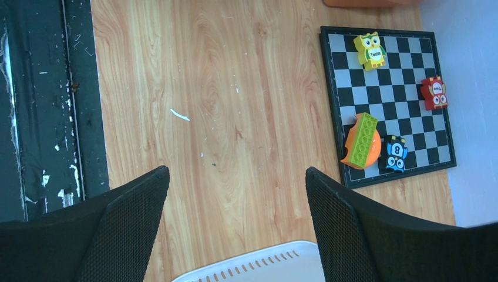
**I'm aiming for the white basket @ (288, 261): left or right from here? Tell me briefly.**
Confirmed: right.

**Depth estimate for the white basket @ (288, 261), please. Roughly is fine. Tell me briefly.**
About 42 centimeters from the camera.

